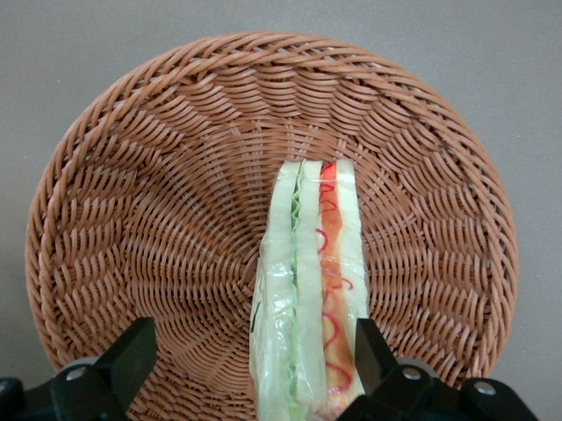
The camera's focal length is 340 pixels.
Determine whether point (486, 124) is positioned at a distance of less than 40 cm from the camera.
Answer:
yes
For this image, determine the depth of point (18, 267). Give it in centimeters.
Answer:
Somewhere near 27.0 cm.
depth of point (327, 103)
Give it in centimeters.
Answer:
About 20.4 cm.
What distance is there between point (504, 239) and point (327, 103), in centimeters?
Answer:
Approximately 12.8 cm.
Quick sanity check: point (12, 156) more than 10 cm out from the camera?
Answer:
yes
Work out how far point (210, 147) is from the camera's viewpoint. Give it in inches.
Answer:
Roughly 9.1 in from the viewpoint.
